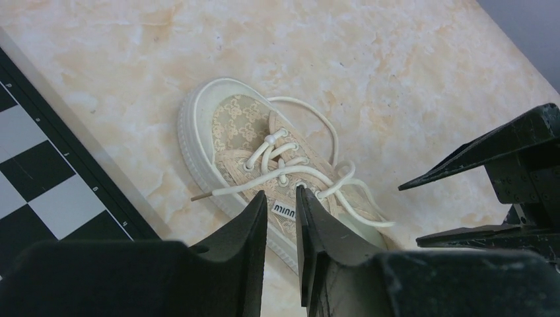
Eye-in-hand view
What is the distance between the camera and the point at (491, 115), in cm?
44.7cm
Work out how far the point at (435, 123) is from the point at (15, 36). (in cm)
48.0cm
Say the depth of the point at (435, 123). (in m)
0.399m
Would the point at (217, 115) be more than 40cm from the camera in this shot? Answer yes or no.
No
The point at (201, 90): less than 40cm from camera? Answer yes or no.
Yes
